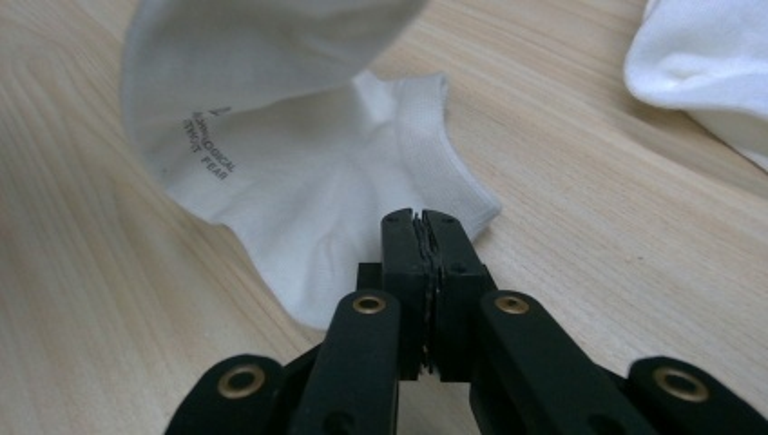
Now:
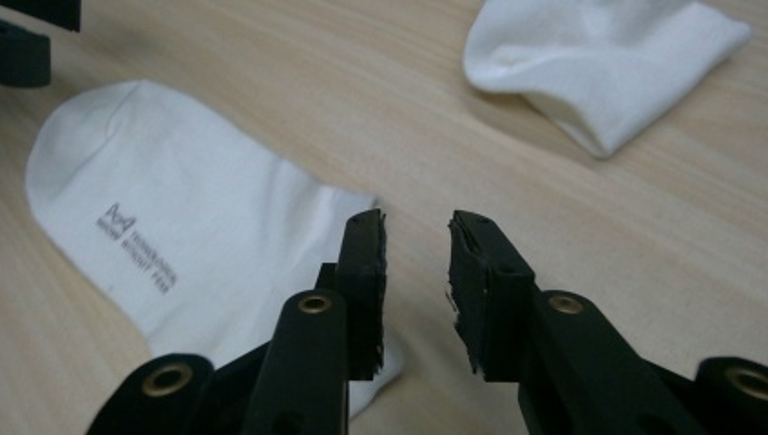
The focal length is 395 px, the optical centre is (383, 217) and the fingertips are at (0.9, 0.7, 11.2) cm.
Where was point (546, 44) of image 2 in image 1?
[730, 56]
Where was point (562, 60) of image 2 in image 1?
[754, 76]
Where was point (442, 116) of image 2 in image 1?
[589, 133]
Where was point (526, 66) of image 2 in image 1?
[703, 80]
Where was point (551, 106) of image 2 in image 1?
[738, 129]
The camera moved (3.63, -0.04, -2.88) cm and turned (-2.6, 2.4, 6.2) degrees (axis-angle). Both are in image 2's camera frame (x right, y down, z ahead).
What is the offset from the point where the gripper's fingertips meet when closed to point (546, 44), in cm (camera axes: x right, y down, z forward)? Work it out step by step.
In image 1: (730, 56)
Lens distortion: small
Corrected for the turn = (730, 56) rotated by (2.6, -2.4, -6.2) degrees = (689, 5)
Parallax in x = 689 - 546 = 143 px
Pixels from centre = 689 - 383 = 306 px
Depth = (focal length * move right - pixels from centre * move ahead) / parallax = (395 * 3.63 - 306 * (-2.88)) / 143 = (1433.85 - (-881.28)) / 143 = 2315.13 / 143 = 16.2 cm
Right of the camera = (x - centre x) * depth / focal length = (546 - 383) * 16.2 / 395 = 6.7 cm
Down from the camera = (y - centre y) * depth / focal length = (44 - 217) * 16.2 / 395 = -7.1 cm
From the fingertips = (right, down, depth) - fingertips = (6.7, -7.1, 16.2) - (0.9, 0.7, 11.2) = (5.8, -7.8, 5.0) cm
Is that point where the fingertips would close? no
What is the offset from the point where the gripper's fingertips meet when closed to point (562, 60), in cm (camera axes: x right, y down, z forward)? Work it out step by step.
In image 1: (754, 76)
Lens distortion: small
Corrected for the turn = (754, 76) rotated by (2.6, -2.4, -6.2) degrees = (713, 23)
Parallax in x = 713 - 562 = 151 px
Pixels from centre = 713 - 383 = 330 px
Depth = (focal length * move right - pixels from centre * move ahead) / parallax = (395 * 3.63 - 330 * (-2.88)) / 151 = (1433.85 - (-950.4)) / 151 = 2384.25 / 151 = 15.8 cm
Right of the camera = (x - centre x) * depth / focal length = (562 - 383) * 15.8 / 395 = 7.2 cm
Down from the camera = (y - centre y) * depth / focal length = (60 - 217) * 15.8 / 395 = -6.3 cm
From the fingertips = (right, down, depth) - fingertips = (7.2, -6.3, 15.8) - (0.9, 0.7, 11.2) = (6.3, -7.0, 4.6) cm
Is that point where the fingertips would close? no
